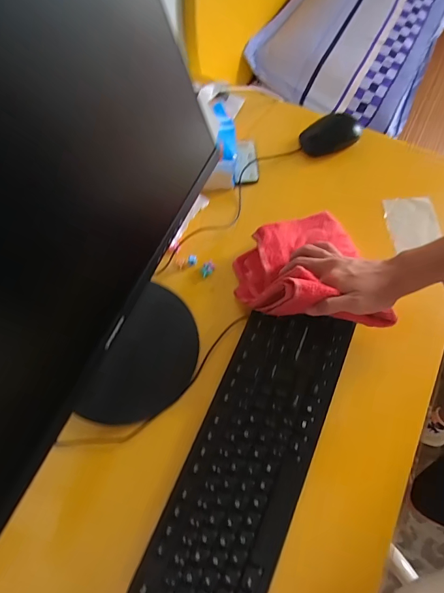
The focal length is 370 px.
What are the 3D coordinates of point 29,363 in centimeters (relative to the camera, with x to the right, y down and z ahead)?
(-30.5, 10.8, 61.7)

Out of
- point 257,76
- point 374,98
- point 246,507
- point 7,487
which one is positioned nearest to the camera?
point 246,507

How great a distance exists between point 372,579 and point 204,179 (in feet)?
1.94

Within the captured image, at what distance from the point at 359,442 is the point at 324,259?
1.120 feet

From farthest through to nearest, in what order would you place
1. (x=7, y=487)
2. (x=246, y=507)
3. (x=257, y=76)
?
(x=257, y=76)
(x=7, y=487)
(x=246, y=507)

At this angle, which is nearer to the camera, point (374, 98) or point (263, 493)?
point (263, 493)

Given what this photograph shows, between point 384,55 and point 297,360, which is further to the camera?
point 384,55

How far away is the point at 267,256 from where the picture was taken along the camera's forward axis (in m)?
0.50

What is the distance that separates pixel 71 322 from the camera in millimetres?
636

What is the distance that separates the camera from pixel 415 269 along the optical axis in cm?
39.6

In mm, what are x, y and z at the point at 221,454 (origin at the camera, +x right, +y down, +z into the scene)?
(1, 183, 429)

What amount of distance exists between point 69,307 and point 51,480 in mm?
261

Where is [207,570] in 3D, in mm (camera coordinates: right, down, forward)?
(-13, 287, 389)

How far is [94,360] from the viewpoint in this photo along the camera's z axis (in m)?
0.63

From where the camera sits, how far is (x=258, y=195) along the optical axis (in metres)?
0.65

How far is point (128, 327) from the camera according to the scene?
0.64 metres

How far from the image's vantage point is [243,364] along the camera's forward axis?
468 mm

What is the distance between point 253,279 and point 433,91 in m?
0.85

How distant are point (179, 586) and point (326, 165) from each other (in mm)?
614

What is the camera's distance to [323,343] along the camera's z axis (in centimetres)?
47.3

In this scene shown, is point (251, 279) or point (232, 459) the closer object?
point (232, 459)

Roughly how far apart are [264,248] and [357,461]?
0.38 metres

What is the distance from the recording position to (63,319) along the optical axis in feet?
2.09
